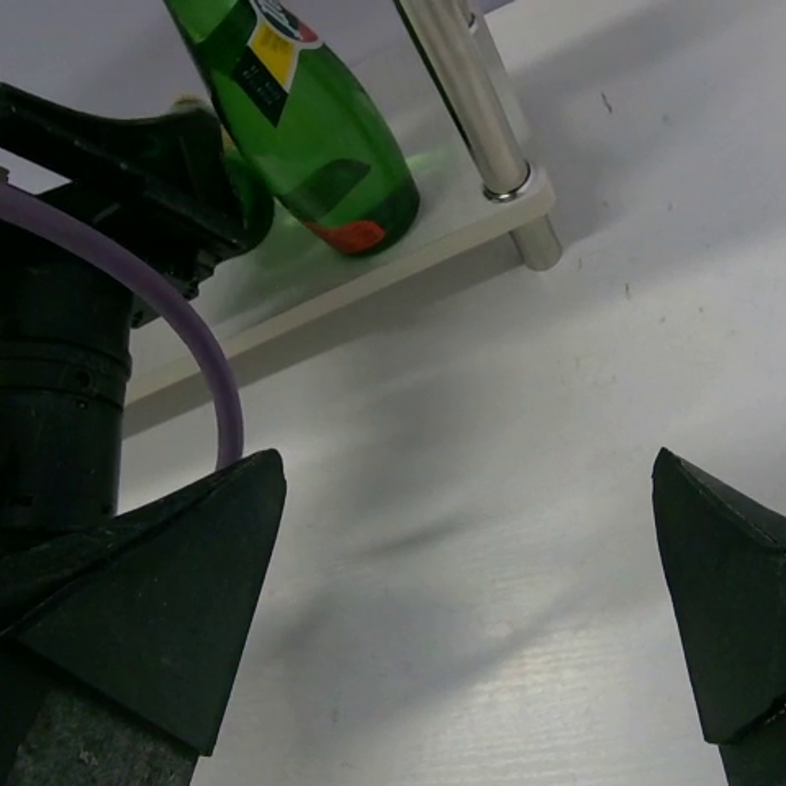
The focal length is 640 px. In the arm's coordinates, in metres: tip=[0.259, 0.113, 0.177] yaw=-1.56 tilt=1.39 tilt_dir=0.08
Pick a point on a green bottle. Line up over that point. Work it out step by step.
Green bottle: pixel (298, 115)
Where the gripper would land: (626, 600)
Gap right in the picture ≈ -0.093 m
Gap up in the picture ≈ 0.188 m
Picture right, in the arm's axes = (cos(yaw), sin(yaw)) = (cos(-1.56), sin(-1.56)) = (0.011, -1.000)
Picture up, in the arm's axes = (-sin(yaw), cos(yaw)) = (1.000, 0.011)
Move = gap right * picture right + gap up * picture up = -0.093 * (0.011, -1.000) + 0.188 * (1.000, 0.011) = (0.187, 0.095) m
Target = tip + move = (0.259, 0.113) + (0.187, 0.095) = (0.446, 0.208) m
Length of the move = sqrt(0.187^2 + 0.095^2) = 0.210 m
Lined up before moving (within 0.02 m)? 0.210 >= 0.02, so no
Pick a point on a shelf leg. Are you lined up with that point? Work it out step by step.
Shelf leg: pixel (439, 25)
Where the gripper would land: (626, 600)
Gap right in the picture ≈ -0.019 m
Gap up in the picture ≈ 0.196 m
Picture right, in the arm's axes = (cos(yaw), sin(yaw)) = (cos(-1.56), sin(-1.56)) = (0.011, -1.000)
Picture up, in the arm's axes = (-sin(yaw), cos(yaw)) = (1.000, 0.011)
Move = gap right * picture right + gap up * picture up = -0.019 * (0.011, -1.000) + 0.196 * (1.000, 0.011) = (0.196, 0.021) m
Target = tip + move = (0.259, 0.113) + (0.196, 0.021) = (0.455, 0.134) m
Length of the move = sqrt(0.196^2 + 0.021^2) = 0.197 m
Lined up (within 0.02 m)? 0.197 >= 0.02, so no
